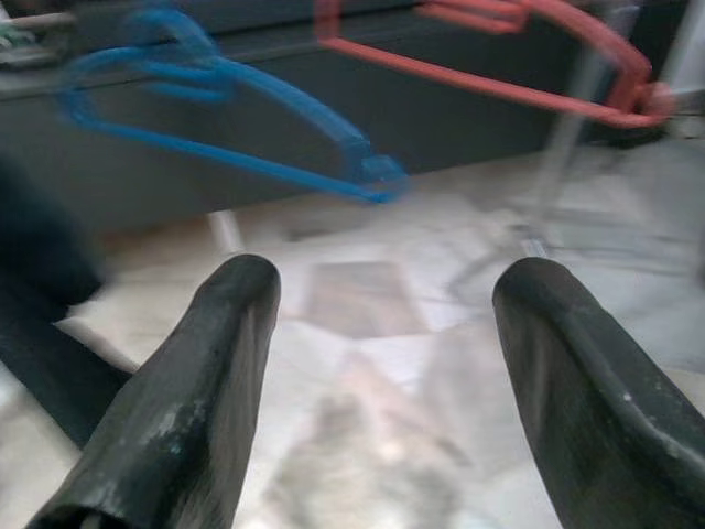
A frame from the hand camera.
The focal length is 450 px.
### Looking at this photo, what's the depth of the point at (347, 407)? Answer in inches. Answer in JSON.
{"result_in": 33.2}

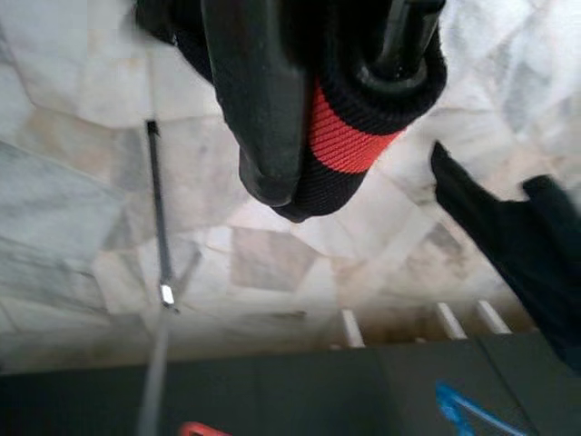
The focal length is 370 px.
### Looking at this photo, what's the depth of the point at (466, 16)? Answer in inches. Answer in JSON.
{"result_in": 33.1}

